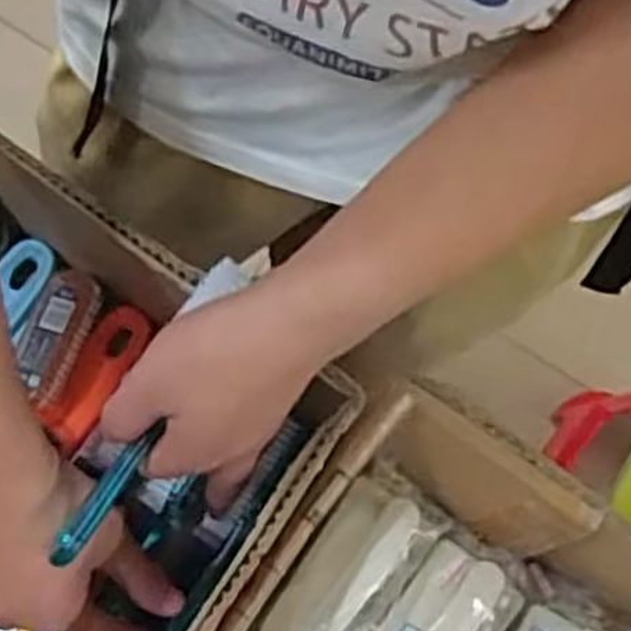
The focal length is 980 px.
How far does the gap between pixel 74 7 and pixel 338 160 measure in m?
0.180

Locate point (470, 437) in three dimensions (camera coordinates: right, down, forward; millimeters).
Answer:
(79, 64, 520)

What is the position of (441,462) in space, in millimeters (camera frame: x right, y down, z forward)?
(70, 84, 562)

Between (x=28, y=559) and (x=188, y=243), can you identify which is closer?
(x=28, y=559)

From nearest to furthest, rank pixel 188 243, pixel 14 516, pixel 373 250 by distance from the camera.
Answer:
pixel 373 250 → pixel 14 516 → pixel 188 243

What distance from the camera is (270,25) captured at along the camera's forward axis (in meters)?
0.422

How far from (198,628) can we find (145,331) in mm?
233

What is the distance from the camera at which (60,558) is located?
1.448 ft

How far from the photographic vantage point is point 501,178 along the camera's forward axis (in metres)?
0.388

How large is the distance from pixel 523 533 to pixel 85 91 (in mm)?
362

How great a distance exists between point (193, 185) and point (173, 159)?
25mm

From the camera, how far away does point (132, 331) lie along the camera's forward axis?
623 mm

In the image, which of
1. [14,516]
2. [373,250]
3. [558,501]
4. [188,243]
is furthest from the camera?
[188,243]

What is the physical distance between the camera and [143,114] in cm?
56.0

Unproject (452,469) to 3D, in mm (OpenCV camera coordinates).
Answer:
(76, 87, 561)

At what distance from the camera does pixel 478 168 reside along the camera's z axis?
39.0cm

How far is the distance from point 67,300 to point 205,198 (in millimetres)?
107

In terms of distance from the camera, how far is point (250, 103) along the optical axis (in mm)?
519

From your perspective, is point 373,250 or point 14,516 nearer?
point 373,250

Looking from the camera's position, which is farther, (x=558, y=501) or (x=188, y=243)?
(x=188, y=243)

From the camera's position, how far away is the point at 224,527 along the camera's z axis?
1.829ft

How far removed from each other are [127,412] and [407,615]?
0.237 meters

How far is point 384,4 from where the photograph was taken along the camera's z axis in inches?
15.24
